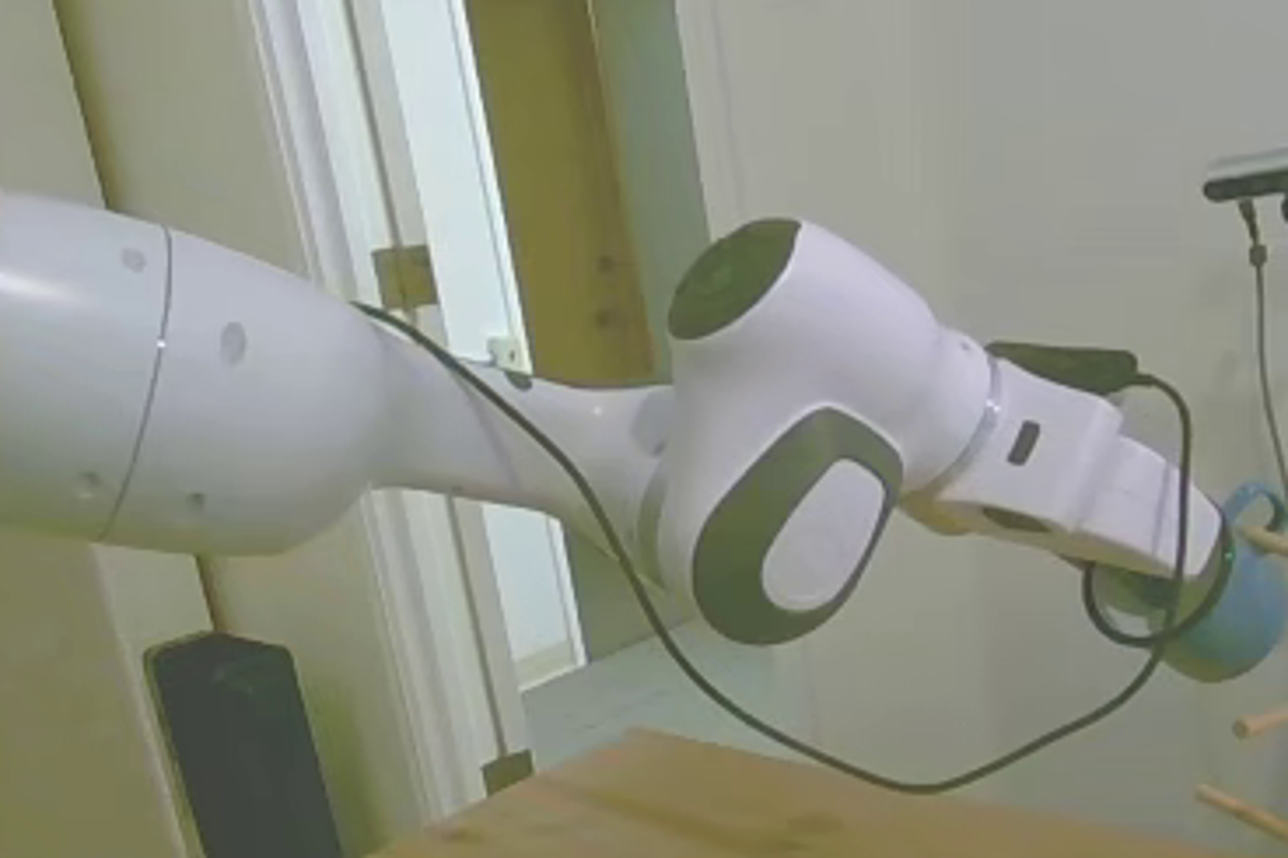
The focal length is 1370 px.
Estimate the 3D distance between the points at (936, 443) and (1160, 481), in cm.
10.5
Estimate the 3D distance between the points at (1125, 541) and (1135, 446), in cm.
4.4
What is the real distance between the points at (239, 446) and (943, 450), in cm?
30.1
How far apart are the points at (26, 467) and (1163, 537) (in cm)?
45.2
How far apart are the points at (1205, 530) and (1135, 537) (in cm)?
4.4
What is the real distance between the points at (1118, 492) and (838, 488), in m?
0.135
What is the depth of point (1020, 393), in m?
0.634
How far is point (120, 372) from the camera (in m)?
0.413
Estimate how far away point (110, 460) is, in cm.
42.0
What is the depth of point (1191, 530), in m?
0.641
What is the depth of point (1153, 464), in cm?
62.5
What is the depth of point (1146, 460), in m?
0.624
